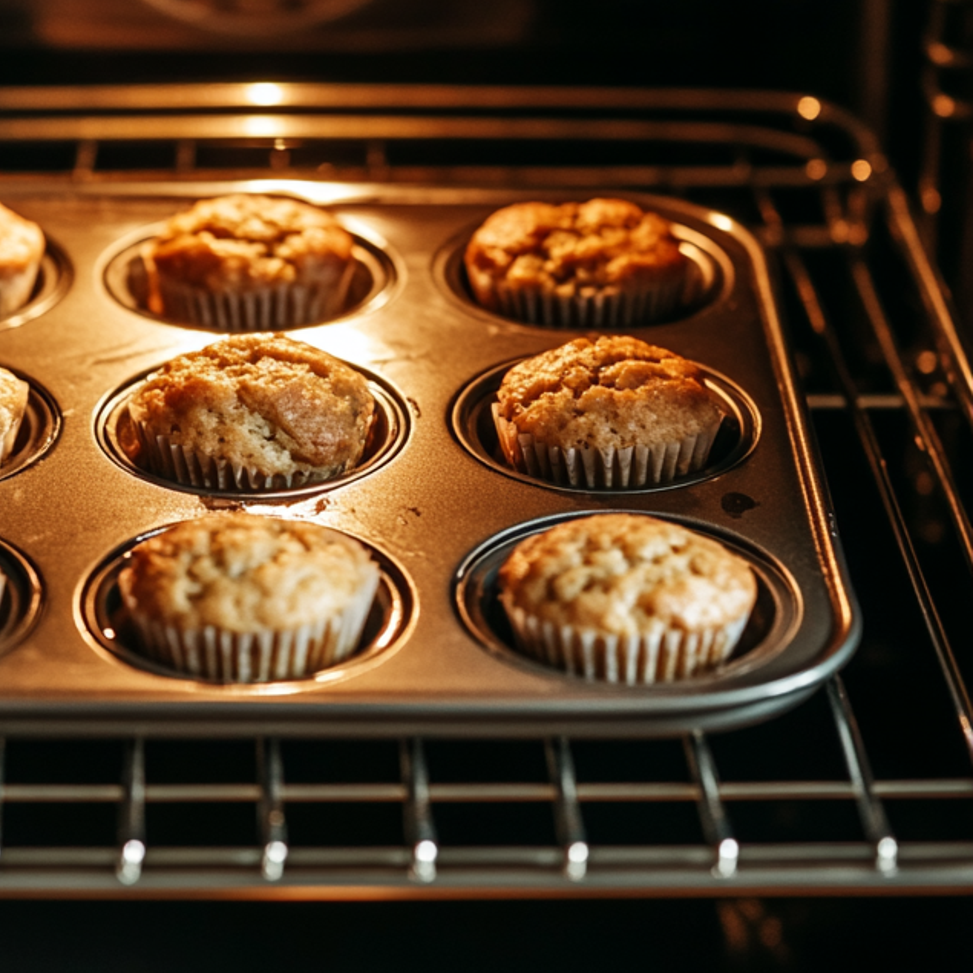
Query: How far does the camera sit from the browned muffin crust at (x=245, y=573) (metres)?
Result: Somewhere near 0.811 metres.
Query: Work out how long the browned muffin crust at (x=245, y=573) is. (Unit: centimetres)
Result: around 6.5 centimetres
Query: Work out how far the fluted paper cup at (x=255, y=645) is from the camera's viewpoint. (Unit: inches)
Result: Somewhere near 31.6 inches.
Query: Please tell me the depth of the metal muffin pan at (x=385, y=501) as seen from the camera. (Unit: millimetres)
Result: The depth is 858 millimetres.
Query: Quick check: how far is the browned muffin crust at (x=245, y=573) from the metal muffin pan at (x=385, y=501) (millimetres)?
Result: 62 millimetres or so.
